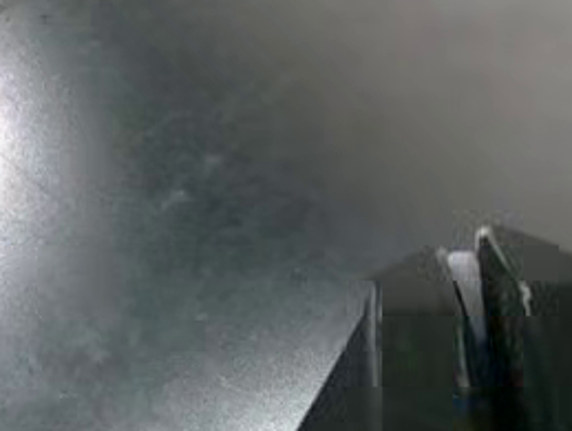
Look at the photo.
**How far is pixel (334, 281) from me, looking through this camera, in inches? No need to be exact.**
4 in.

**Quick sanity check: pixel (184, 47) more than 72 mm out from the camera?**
Yes.

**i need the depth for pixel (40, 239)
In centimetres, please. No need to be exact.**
11 cm.

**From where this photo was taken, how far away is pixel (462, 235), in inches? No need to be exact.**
4 in.

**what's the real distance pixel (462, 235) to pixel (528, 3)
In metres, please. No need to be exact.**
0.04 m.

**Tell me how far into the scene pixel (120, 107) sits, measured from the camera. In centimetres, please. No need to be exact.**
12 cm.

